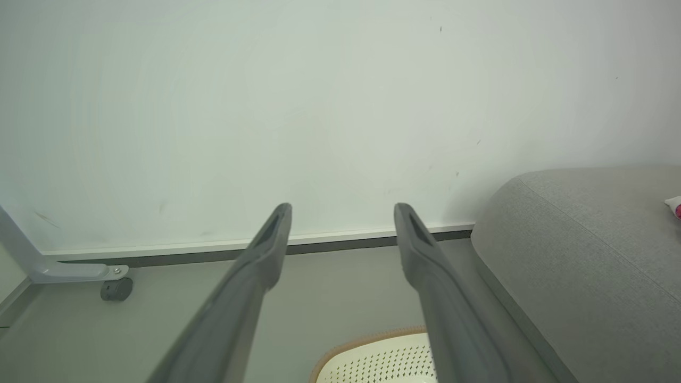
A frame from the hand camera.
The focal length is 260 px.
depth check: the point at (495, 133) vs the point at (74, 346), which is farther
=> The point at (495, 133)
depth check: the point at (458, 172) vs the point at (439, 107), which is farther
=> The point at (458, 172)
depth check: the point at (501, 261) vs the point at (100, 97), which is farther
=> The point at (501, 261)
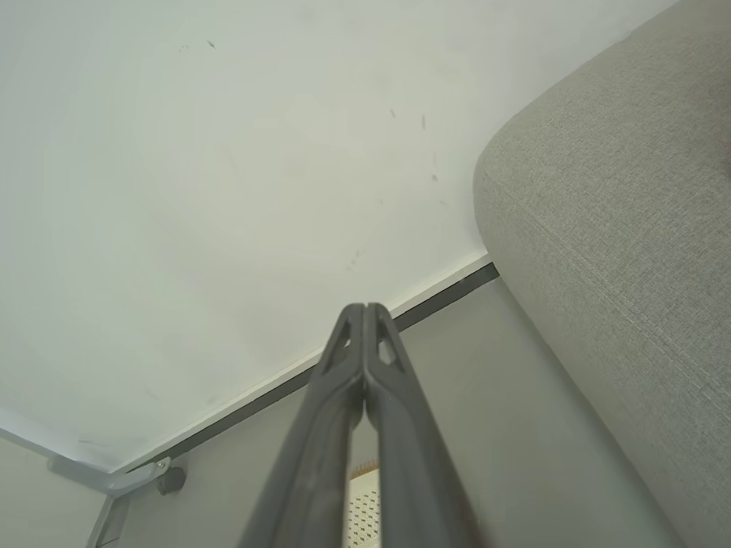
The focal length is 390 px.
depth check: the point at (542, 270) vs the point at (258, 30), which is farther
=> The point at (258, 30)
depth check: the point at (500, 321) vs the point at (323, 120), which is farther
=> The point at (500, 321)
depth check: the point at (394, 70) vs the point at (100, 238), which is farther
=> The point at (100, 238)
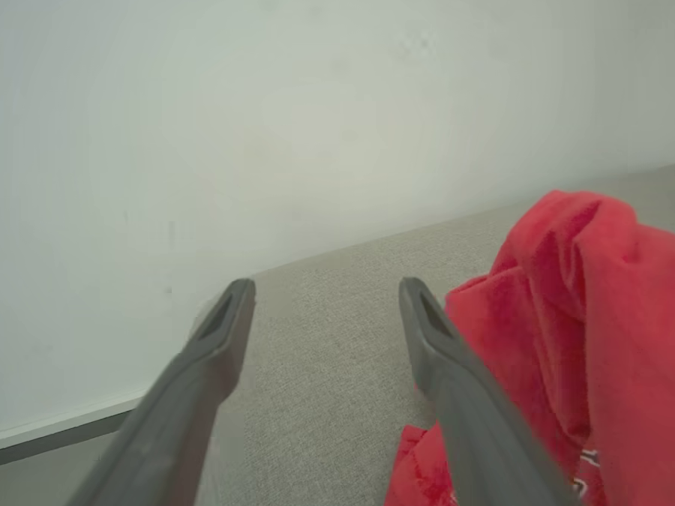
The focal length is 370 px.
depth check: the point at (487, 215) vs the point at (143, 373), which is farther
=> The point at (143, 373)
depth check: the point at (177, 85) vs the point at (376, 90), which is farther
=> The point at (376, 90)
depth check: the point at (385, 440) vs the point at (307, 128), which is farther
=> The point at (307, 128)
